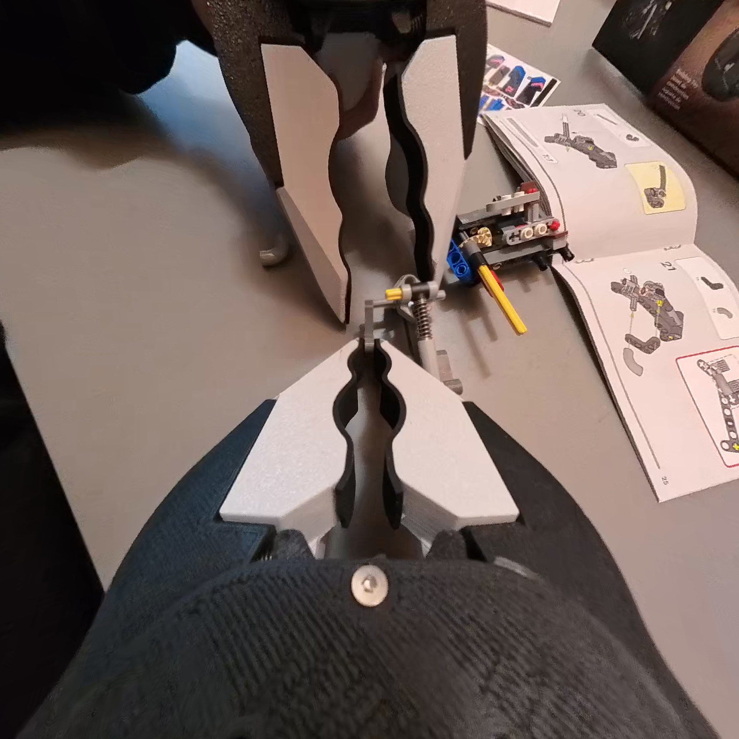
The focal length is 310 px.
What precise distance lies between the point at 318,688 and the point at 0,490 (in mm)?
169

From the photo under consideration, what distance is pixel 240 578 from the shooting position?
0.050 meters

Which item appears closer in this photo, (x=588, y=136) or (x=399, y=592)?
(x=399, y=592)

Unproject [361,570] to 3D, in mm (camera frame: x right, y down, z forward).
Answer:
(-1, 34, 52)

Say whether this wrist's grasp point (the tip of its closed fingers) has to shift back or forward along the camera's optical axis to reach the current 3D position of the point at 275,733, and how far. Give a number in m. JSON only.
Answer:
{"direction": "back", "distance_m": 0.116}

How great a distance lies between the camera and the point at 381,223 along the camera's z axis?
0.617 ft

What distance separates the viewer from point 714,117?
0.216m

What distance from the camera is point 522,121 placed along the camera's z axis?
8.57 inches

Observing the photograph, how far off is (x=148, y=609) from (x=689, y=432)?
0.230m

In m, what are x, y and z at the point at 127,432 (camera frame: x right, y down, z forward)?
(-0.110, 0.028, 0.141)

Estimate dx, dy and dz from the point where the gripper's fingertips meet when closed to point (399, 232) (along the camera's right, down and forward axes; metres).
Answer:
(0.018, -0.068, 0.035)

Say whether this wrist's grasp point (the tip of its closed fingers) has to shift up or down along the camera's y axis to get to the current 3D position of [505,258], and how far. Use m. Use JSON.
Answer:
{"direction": "up", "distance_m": 0.046}

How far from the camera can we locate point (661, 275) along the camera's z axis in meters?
0.185

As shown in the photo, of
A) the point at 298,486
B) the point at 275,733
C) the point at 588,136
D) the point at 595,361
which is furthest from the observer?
the point at 588,136

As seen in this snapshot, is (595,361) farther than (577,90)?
No

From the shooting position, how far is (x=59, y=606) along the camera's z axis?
4.87 inches

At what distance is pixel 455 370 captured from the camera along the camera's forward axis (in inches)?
6.42

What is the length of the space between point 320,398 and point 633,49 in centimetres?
35.8

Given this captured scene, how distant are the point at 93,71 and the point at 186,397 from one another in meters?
0.192

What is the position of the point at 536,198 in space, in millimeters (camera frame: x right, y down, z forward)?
(92, -95, 171)

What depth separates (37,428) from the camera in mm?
144

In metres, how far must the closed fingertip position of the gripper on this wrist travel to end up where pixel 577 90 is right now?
0.275

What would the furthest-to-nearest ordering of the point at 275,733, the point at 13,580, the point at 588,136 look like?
the point at 588,136 → the point at 13,580 → the point at 275,733

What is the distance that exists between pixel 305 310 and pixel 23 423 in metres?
0.139

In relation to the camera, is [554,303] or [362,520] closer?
[362,520]

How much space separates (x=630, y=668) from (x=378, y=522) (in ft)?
0.336

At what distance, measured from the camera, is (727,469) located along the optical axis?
0.157 m
